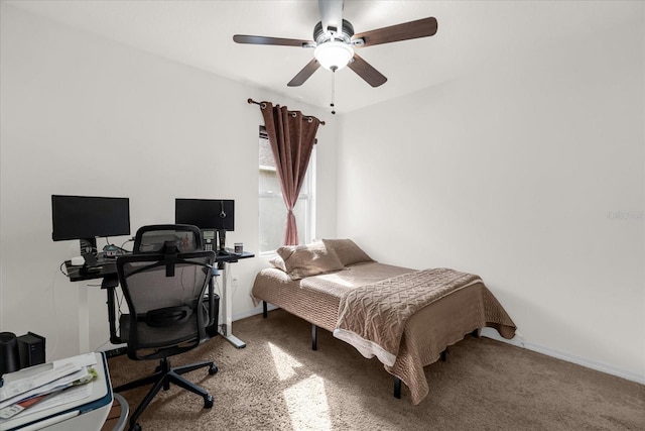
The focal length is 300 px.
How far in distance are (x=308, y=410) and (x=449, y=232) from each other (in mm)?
2293

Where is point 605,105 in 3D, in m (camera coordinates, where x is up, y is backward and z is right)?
(0.88, -2.40, 2.27)

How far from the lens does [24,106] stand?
2188 mm

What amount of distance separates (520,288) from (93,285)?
3698 mm

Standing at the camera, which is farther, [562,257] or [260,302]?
[260,302]

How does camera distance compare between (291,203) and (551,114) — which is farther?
(291,203)

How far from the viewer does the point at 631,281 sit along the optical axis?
2307 mm

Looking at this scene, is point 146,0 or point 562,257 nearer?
point 146,0

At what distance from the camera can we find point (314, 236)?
4254 millimetres

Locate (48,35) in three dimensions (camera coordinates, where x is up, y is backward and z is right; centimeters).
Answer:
(136, -227, -208)

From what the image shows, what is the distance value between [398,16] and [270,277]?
2.64m

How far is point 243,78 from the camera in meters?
3.24

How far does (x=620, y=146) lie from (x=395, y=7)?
2.05m

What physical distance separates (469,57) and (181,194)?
304 centimetres

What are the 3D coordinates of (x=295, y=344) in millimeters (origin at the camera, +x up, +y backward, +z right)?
(-1218, -2820, -252)

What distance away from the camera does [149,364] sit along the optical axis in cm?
244

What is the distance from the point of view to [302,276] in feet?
10.1

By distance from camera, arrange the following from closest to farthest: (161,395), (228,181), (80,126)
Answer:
1. (161,395)
2. (80,126)
3. (228,181)

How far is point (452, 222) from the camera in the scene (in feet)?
10.8

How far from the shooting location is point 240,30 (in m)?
2.38

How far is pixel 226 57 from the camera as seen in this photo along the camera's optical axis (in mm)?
2791

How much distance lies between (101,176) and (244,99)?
5.39 ft

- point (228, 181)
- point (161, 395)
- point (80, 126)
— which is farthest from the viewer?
point (228, 181)
